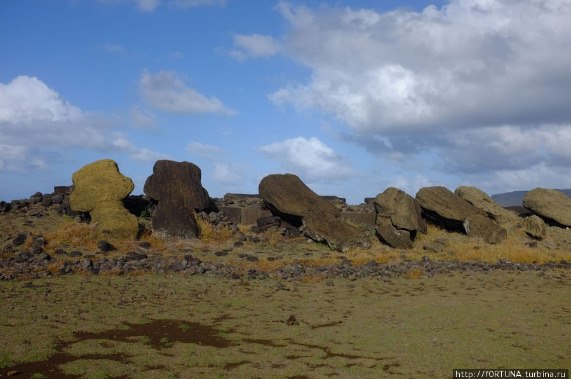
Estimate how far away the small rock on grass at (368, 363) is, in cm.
519.5
